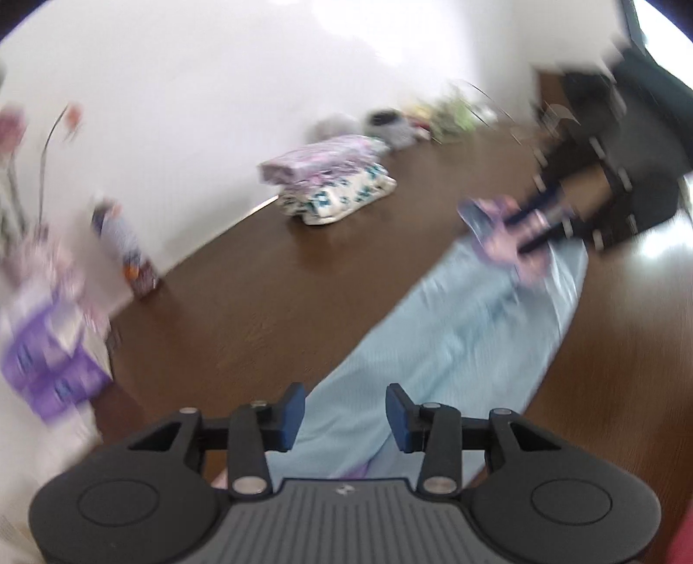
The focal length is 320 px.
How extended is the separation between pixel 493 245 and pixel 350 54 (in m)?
0.674

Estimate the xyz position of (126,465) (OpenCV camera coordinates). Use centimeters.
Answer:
(-5.0, 3.9, 5.1)

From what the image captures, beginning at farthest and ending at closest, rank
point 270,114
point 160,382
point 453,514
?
point 270,114, point 160,382, point 453,514

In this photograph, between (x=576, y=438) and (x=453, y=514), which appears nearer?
(x=453, y=514)

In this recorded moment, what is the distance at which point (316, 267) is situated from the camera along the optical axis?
1.348 feet

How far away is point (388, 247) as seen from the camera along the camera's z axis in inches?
15.80

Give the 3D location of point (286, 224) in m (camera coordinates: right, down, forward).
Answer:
(-0.104, -0.102, 0.553)

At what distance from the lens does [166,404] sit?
29.1cm

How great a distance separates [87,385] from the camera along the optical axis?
0.314m

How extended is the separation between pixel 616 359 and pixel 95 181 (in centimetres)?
76.0

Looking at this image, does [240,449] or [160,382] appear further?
[160,382]

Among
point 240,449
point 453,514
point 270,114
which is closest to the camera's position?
point 453,514

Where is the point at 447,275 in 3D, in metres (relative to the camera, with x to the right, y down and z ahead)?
(0.103, -0.008, 0.318)

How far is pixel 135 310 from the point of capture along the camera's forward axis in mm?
487

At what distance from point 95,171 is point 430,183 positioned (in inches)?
23.76

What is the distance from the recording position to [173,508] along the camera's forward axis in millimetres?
42

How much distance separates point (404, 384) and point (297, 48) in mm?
741

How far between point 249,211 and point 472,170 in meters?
0.461

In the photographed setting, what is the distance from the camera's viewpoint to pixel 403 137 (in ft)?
2.571

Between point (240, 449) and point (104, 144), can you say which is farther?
point (104, 144)

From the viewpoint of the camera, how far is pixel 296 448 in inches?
8.38

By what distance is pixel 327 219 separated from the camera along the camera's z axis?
499 mm

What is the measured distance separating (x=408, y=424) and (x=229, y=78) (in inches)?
27.42
